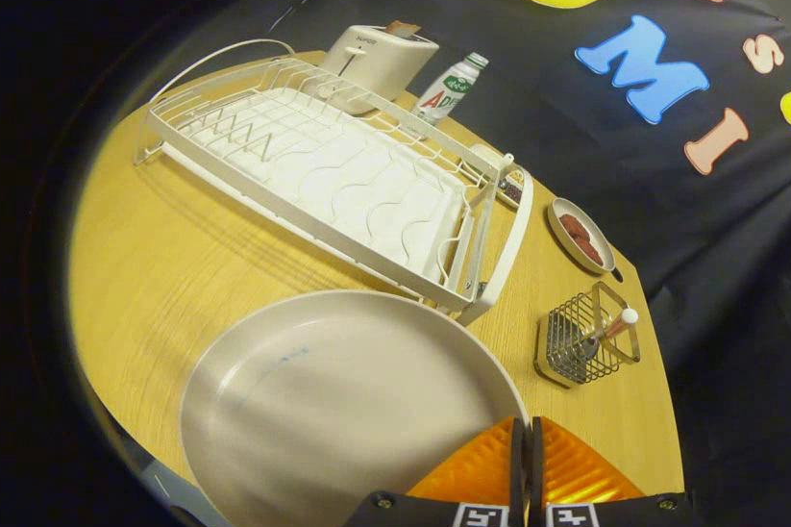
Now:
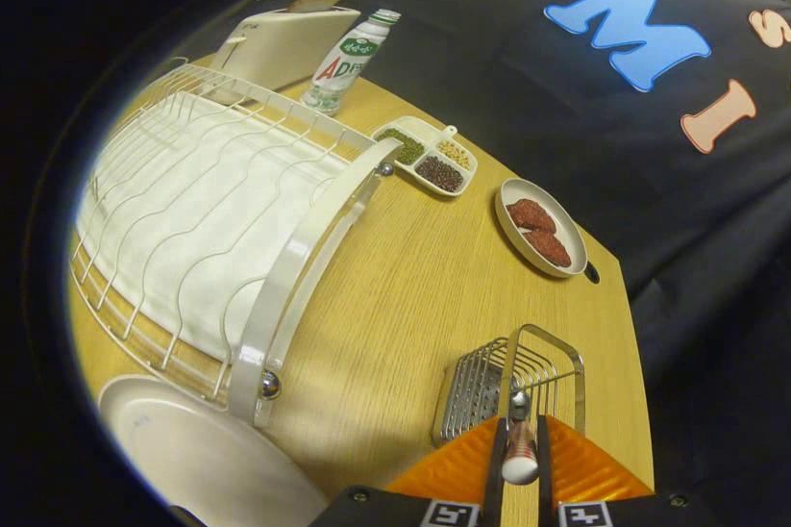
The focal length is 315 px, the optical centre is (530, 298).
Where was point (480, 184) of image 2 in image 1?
[535, 200]
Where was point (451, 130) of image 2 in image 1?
[509, 157]
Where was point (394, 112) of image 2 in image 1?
[468, 140]
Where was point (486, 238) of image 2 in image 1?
[546, 241]
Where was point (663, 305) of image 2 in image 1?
[673, 308]
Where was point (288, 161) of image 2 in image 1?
[413, 170]
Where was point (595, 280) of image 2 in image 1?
[621, 281]
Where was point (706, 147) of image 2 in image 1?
[706, 169]
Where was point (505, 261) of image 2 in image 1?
[560, 259]
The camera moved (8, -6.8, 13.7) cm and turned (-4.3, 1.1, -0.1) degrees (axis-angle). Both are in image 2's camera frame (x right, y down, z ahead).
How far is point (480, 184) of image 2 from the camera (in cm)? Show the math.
Same point in image 1: (535, 200)
Lens distortion: too large to triangulate
Depth by eye: about 50.1 cm
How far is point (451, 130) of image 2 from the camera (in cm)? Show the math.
Same point in image 1: (509, 157)
Lens distortion: too large to triangulate
Depth by eye: about 48.1 cm
